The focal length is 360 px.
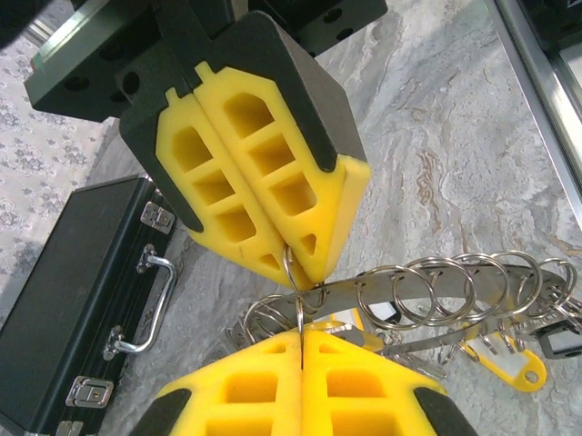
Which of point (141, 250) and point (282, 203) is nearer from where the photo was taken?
point (282, 203)

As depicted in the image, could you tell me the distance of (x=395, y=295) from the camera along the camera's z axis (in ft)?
0.371

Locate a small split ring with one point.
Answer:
[300,313]

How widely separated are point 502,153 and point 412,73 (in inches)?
5.24

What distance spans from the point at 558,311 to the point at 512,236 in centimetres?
12.7

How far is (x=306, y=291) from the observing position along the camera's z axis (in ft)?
0.353

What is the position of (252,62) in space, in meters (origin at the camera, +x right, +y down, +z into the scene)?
(-0.010, -0.036, 0.081)

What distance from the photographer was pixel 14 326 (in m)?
0.438

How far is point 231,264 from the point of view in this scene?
1.206ft

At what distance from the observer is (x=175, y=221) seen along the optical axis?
460mm

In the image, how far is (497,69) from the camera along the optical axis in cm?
29.6

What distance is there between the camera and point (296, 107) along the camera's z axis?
3.26 inches

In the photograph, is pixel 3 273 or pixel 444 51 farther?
pixel 3 273

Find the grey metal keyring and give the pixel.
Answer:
(429, 287)

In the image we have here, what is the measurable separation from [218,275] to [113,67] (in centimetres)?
29.3

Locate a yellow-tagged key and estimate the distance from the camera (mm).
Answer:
[511, 369], 201 mm

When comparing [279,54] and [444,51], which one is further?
[444,51]

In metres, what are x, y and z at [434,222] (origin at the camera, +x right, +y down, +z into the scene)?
(0.104, 0.003, 0.267)

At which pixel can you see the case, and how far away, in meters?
(64, 309), 0.388 meters

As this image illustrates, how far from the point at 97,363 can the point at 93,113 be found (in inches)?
13.26

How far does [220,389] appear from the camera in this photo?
0.065 m
